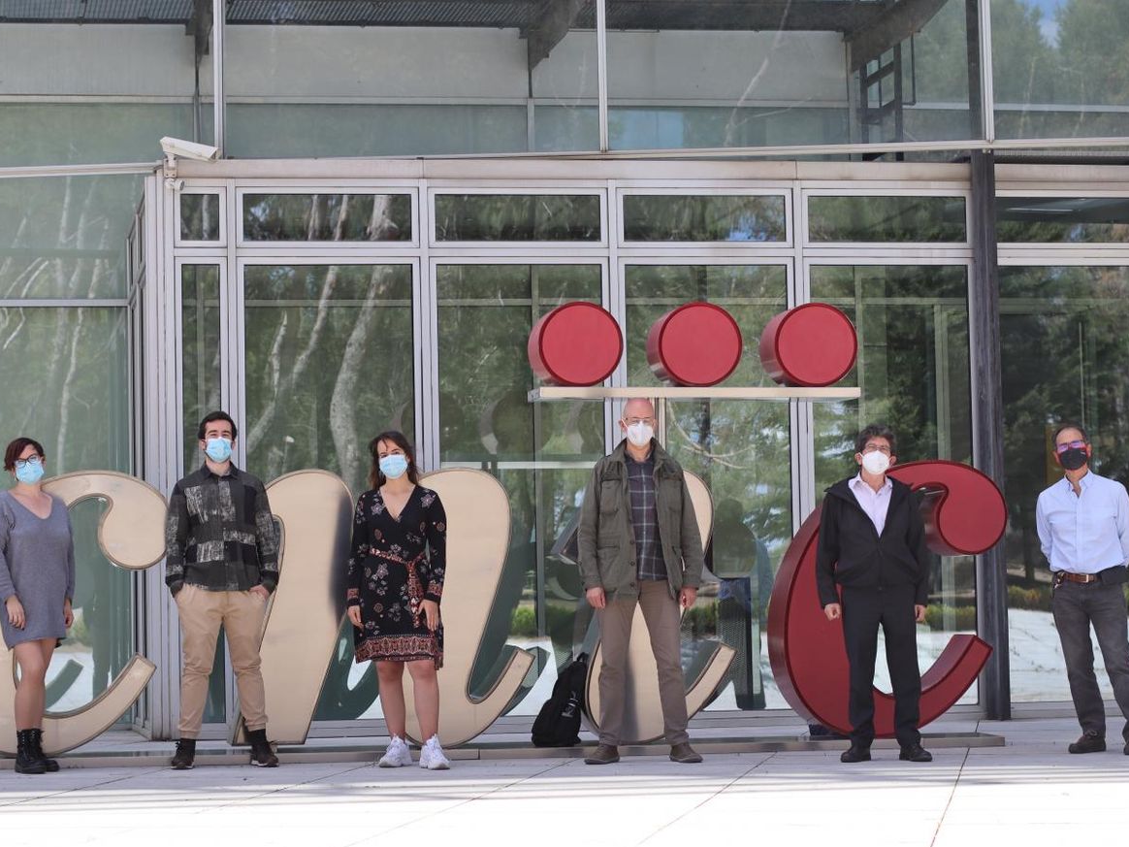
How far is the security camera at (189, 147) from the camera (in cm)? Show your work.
Edges: (159, 144), (220, 156)
Physical size ≈ 37.6 cm
Size in pixels = √((220 − 159)² + (156 − 144)²) = 62 px
Focal length ≈ 1700 px
Depth = focal length × physical size / size in pixels = 1700 × 37.6 / 62 = 1031.0 cm
